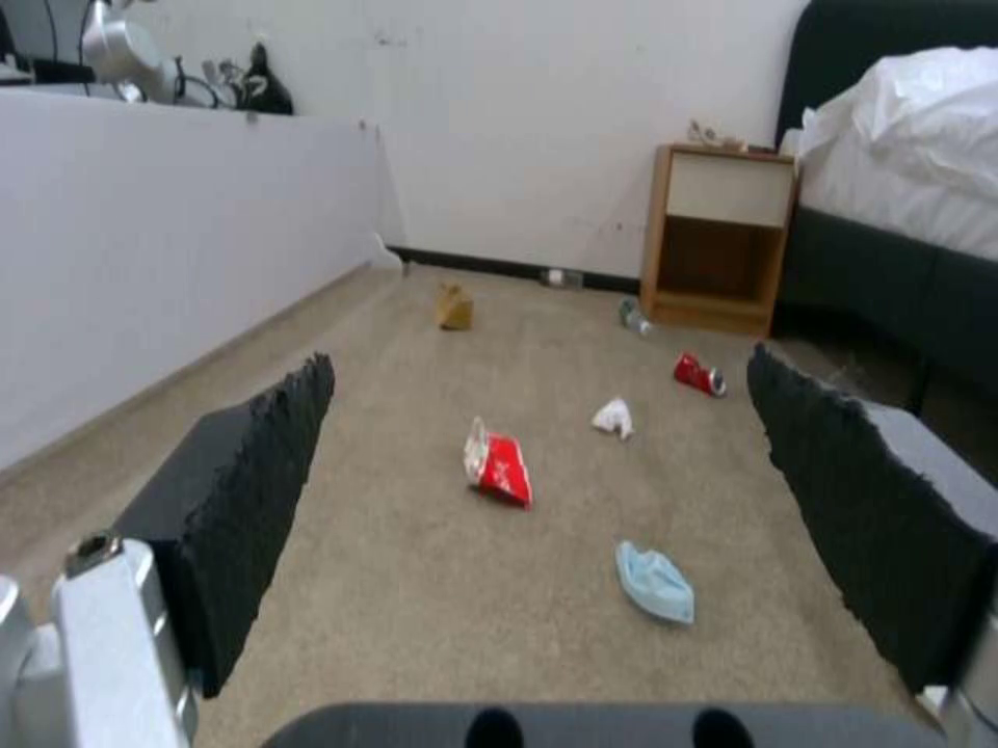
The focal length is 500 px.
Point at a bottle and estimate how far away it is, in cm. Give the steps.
Location: (632, 318)
Opposite edges: (622, 300), (644, 336)
Apparent span = √((644 − 622)² + (336 − 300)²) = 42 px
Physical span ≈ 14.0 cm
Distance from the camera = focal length × physical span ÷ apparent span = 500 × 14.0 ÷ 42 = 166.7 cm
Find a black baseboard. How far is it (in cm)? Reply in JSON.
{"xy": [598, 282], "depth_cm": 200.5}
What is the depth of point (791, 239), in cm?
159.8
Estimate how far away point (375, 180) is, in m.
2.02
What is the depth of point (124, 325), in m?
0.91
